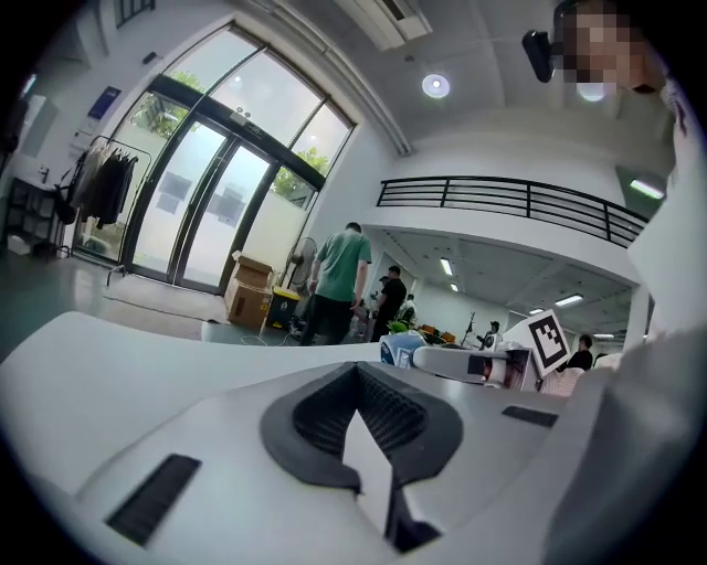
The distance between the camera and the point at (467, 191) comes out to 248 cm.
The point at (305, 361) appears at a camera distance of 46 cm.
When the point at (229, 266) and the point at (424, 135) are compared by distance to the camera, the closer is the point at (229, 266).
Along the camera's viewing axis, the point at (375, 350) is 77 cm out.
Comparing the point at (327, 234) and the point at (377, 274), the smaller distance from the camera belongs to the point at (327, 234).
